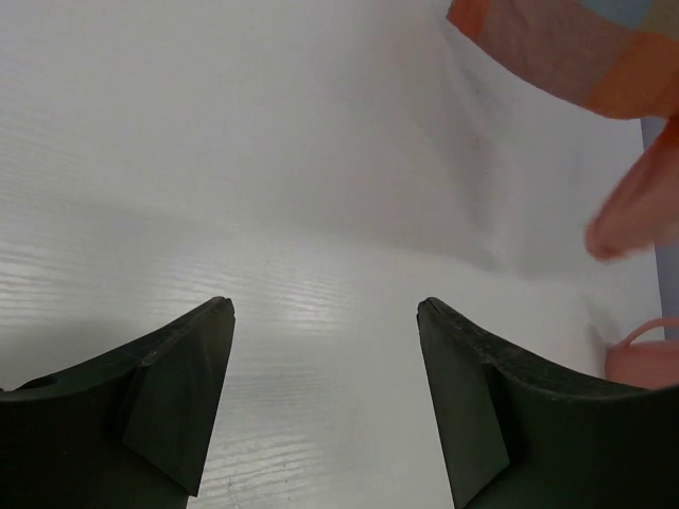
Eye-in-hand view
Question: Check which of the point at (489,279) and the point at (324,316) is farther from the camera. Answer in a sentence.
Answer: That's the point at (489,279).

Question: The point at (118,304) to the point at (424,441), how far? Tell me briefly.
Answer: Roughly 217 millimetres in a straight line.

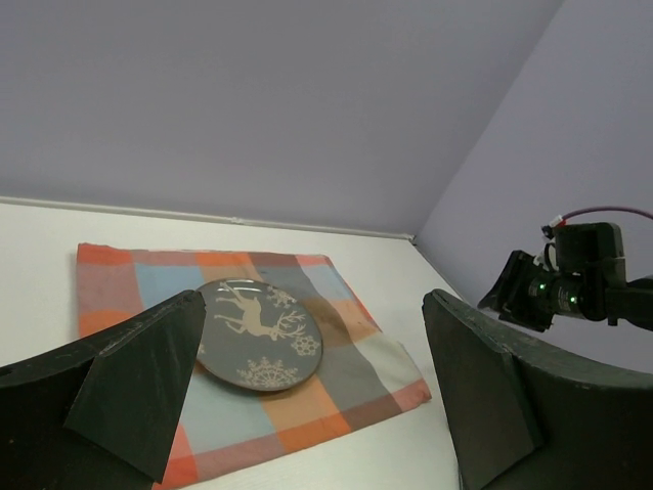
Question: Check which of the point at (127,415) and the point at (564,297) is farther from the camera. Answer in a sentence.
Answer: That's the point at (564,297).

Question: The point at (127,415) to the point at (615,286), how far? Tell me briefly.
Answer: Roughly 528 millimetres in a straight line.

